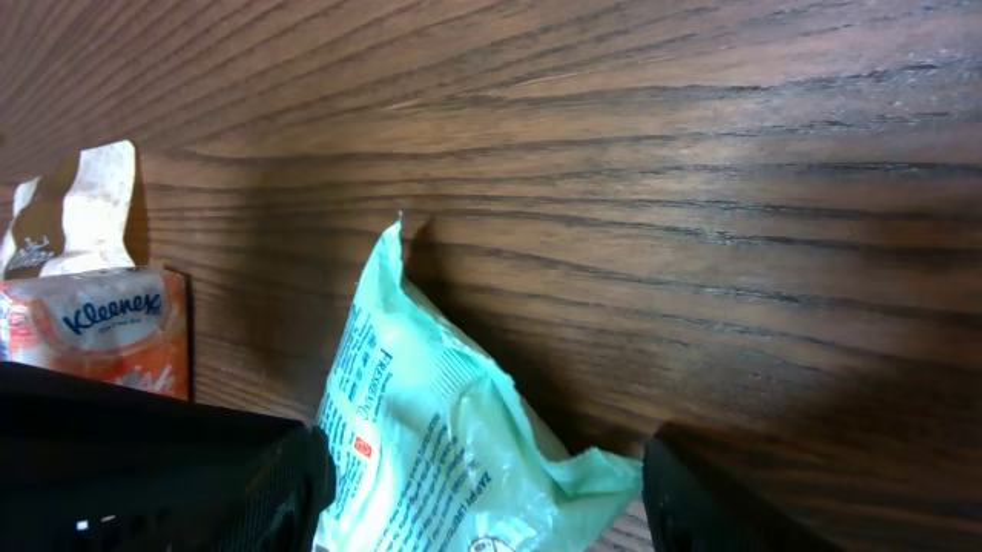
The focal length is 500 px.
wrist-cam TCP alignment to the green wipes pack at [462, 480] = Left 0.5 centimeters, down 0.7 centimeters
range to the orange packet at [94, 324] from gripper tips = 15.9 centimeters
